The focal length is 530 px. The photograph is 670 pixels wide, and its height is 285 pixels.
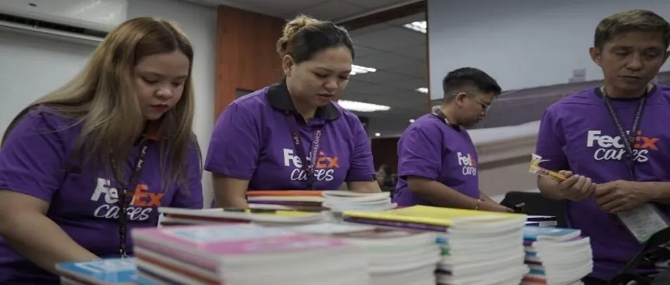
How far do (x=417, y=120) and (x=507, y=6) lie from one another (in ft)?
7.88

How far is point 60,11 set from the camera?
405 centimetres

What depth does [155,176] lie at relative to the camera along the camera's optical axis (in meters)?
1.27

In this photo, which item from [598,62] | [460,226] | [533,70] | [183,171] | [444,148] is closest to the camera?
[460,226]

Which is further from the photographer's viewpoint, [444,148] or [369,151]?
[444,148]

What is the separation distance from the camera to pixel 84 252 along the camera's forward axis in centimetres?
103

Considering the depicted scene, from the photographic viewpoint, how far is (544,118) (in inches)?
66.8

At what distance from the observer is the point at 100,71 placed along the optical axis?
122cm

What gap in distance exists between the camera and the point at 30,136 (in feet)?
3.67

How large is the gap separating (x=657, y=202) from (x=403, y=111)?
10.8 metres

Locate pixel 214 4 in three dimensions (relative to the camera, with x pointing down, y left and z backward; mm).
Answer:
(-1330, 1161, -5066)

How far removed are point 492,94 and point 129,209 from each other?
1.72 metres

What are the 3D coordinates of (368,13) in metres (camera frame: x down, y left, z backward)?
(-1.28, -0.33, -5.25)

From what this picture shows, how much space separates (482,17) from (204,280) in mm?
4241

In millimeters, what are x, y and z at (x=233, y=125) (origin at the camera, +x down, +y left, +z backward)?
(-50, 295, -1524)

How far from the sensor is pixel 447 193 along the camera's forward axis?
6.92 ft

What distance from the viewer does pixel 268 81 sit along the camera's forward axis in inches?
211

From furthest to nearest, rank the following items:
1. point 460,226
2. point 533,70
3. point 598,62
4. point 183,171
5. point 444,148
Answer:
point 533,70 → point 444,148 → point 598,62 → point 183,171 → point 460,226

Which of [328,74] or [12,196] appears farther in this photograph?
[328,74]

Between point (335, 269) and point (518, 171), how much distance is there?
3.76 m

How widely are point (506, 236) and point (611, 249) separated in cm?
85

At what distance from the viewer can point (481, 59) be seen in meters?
4.36

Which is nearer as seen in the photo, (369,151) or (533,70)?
(369,151)
